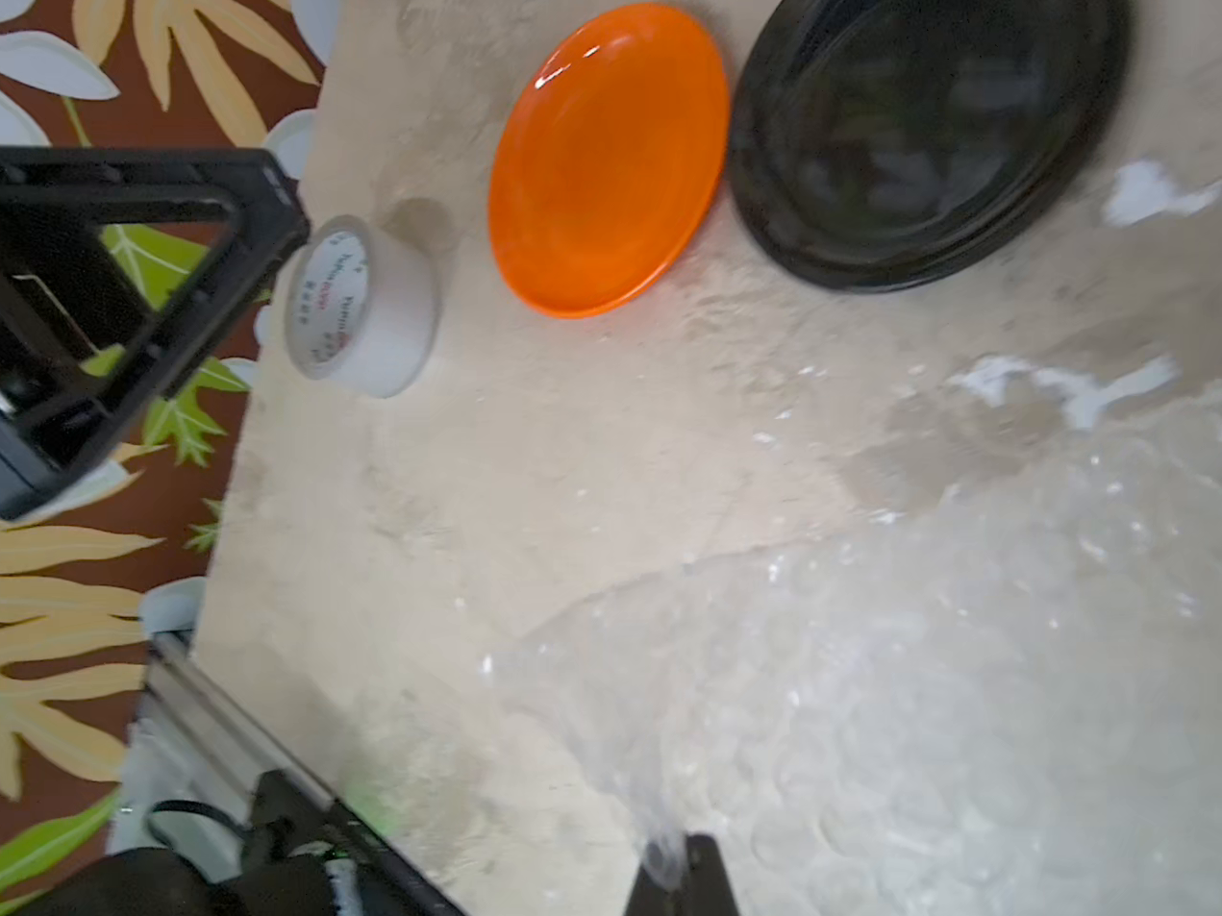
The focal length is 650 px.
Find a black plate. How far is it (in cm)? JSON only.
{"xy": [941, 52], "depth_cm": 25.8}
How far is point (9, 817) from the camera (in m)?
0.504
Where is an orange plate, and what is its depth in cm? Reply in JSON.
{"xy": [614, 136], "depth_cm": 34.5}
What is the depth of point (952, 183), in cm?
24.9
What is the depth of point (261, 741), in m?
0.463
